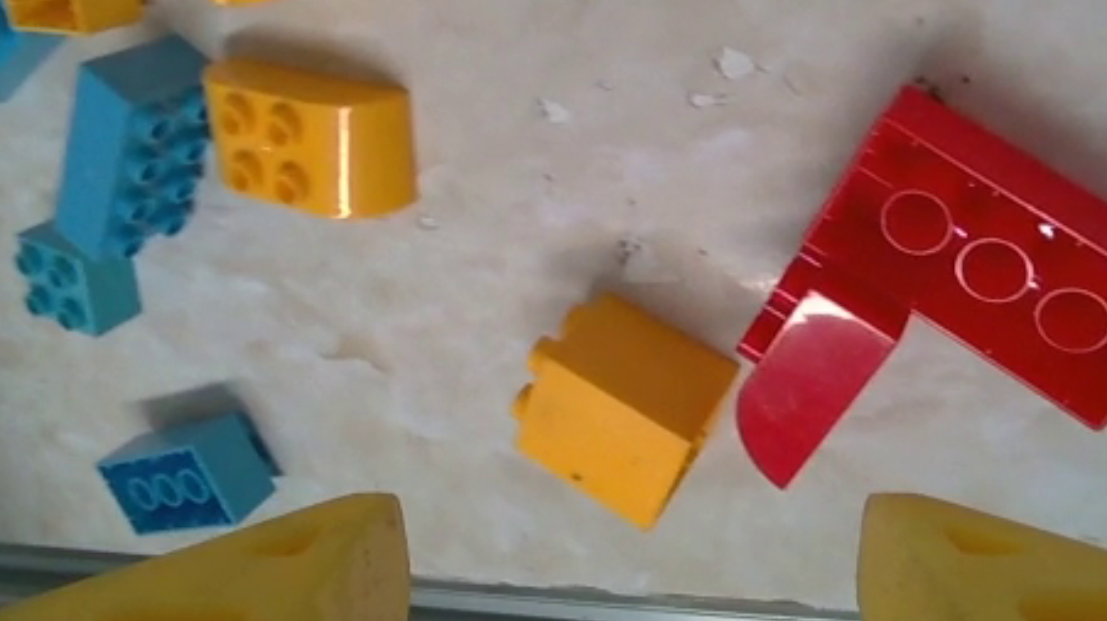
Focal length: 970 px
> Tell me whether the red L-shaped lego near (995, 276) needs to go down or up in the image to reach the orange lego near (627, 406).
down
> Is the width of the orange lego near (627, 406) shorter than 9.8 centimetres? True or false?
True
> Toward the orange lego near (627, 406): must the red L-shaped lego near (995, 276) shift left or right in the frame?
left
